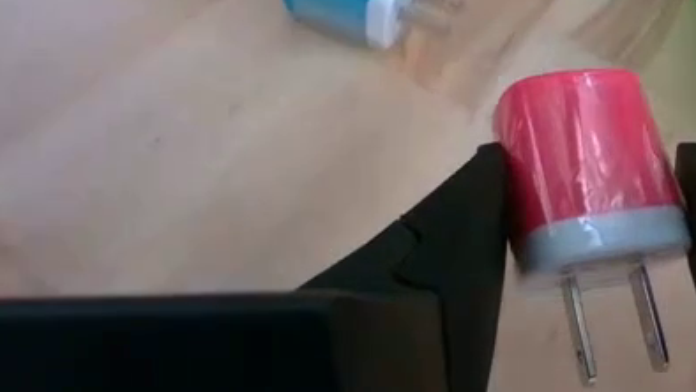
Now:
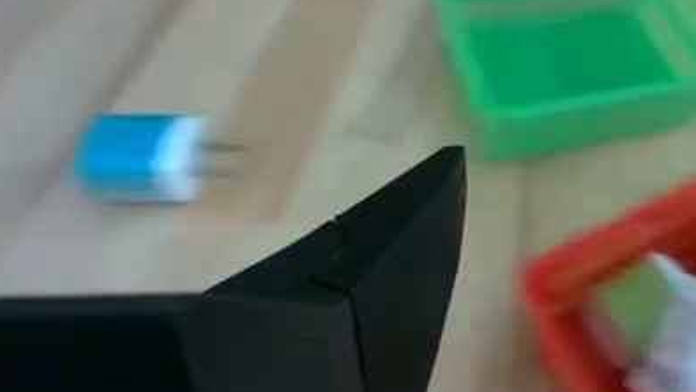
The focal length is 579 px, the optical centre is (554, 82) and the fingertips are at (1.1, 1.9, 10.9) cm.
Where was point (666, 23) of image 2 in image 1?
out of view
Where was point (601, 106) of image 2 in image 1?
out of view
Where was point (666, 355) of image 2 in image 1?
out of view
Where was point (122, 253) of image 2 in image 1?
[293, 89]
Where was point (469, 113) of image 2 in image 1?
out of view
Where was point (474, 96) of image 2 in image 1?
out of view
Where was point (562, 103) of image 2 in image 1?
out of view
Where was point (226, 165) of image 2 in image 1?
[437, 18]
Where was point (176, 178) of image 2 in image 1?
[388, 12]
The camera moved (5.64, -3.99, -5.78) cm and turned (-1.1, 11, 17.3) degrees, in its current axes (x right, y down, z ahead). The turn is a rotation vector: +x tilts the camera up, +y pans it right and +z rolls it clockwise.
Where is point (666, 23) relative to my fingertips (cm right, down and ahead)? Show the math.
Match in image 1: out of view, so can't triangulate
Estimated depth ~ 34.2 cm
Right of the camera = (x - centre x) * depth / focal length = (666 - 554) * 34.2 / 579 = 6.6 cm
Down from the camera = (y - centre y) * depth / focal length = (23 - 82) * 34.2 / 579 = -3.5 cm
From the fingertips = (right, down, depth) - fingertips = (6.6, -3.5, 34.2) - (1.1, 1.9, 10.9) = (5.5, -5.4, 23.3) cm
Would closing now pinch that exact spot? no
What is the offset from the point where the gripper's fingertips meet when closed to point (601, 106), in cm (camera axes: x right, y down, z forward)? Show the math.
Match in image 1: out of view, so can't triangulate
Estimated depth ~ 25.1 cm
Right of the camera = (x - centre x) * depth / focal length = (601 - 554) * 25.1 / 579 = 2.0 cm
Down from the camera = (y - centre y) * depth / focal length = (106 - 82) * 25.1 / 579 = 1.0 cm
From the fingertips = (right, down, depth) - fingertips = (2.0, 1.0, 25.1) - (1.1, 1.9, 10.9) = (0.9, -0.9, 14.2) cm
Would closing now pinch that exact spot? no
